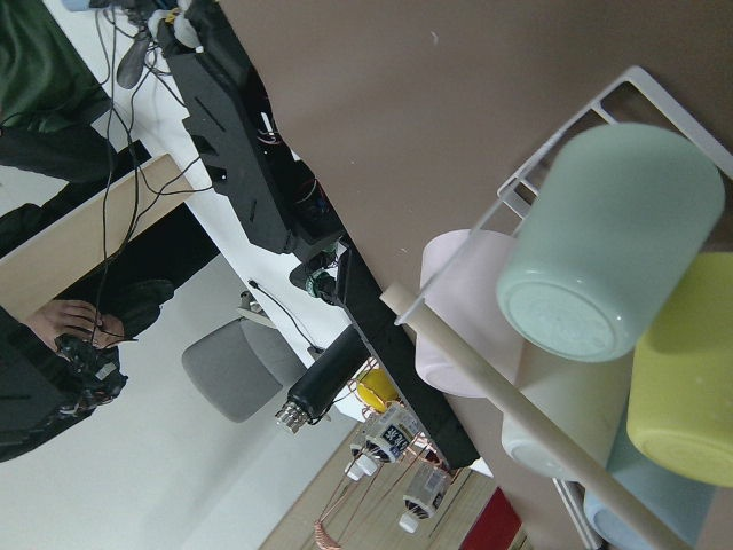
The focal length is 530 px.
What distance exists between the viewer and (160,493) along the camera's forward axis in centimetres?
234.7

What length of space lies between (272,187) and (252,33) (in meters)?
0.155

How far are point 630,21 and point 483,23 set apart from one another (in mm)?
87

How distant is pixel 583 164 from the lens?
0.224 metres

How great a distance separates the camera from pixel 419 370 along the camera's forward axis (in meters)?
0.309

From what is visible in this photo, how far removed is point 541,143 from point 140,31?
0.611m

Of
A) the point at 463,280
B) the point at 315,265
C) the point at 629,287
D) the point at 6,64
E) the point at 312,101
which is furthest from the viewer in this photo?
the point at 6,64

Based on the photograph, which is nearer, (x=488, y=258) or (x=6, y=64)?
(x=488, y=258)

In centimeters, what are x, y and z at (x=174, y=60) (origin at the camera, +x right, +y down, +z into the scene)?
(-20.3, -23.0, 56.1)

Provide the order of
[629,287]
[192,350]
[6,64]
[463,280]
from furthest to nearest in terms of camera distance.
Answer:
[192,350], [6,64], [463,280], [629,287]

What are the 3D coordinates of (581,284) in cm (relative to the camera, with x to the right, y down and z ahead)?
(7.6, 0.2, 19.0)

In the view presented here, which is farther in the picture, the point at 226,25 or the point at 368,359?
the point at 368,359

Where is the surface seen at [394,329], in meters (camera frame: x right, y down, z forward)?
(0.034, 0.064, 0.662)

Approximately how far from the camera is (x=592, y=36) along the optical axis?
0.957 feet

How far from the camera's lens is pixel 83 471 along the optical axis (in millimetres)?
2167

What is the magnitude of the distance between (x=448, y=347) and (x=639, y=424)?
3.42 inches

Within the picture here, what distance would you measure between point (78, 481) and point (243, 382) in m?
0.847

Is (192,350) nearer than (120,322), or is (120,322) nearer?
(120,322)

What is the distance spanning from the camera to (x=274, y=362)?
205.9 cm

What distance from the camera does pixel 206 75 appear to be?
529mm

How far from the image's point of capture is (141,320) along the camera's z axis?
143.1 cm

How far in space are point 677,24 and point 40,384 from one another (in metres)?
1.050

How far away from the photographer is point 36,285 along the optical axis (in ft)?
3.065
